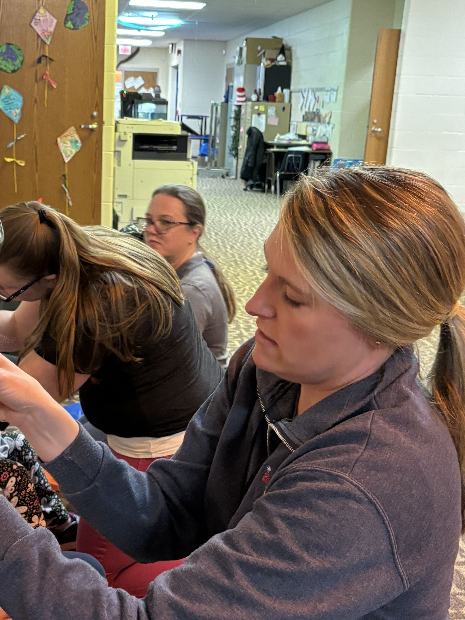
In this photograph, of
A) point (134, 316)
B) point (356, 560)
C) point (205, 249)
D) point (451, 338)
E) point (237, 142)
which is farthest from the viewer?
point (237, 142)

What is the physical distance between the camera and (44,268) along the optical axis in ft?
6.29

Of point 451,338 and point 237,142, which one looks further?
point 237,142

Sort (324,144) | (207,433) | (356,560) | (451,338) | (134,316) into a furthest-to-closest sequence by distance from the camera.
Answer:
(324,144)
(134,316)
(207,433)
(451,338)
(356,560)

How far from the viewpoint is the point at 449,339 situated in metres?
1.12

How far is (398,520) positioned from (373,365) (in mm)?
202

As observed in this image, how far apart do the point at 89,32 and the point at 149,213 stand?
13.2ft

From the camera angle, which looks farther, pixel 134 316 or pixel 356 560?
pixel 134 316

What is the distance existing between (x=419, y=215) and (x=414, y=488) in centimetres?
32

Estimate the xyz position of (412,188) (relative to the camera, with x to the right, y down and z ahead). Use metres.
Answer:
(0.22, -0.14, 1.07)

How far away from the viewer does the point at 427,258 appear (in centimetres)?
105

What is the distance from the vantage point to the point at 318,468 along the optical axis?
99 centimetres

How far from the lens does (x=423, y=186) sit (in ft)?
3.58

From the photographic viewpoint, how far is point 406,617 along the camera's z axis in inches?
40.5

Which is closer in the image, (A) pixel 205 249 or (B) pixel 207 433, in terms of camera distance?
(B) pixel 207 433

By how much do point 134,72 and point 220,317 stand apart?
1102 inches

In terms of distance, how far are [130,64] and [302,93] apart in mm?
16263

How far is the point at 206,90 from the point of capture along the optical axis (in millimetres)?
21729

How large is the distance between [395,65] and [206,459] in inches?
434

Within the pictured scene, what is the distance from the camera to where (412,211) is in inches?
41.2

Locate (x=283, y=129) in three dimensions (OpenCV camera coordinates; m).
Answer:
(0.90, -3.23, 15.96)

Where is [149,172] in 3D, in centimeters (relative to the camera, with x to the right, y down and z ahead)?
(-71, -116, 737)

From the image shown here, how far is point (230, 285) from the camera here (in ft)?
13.7
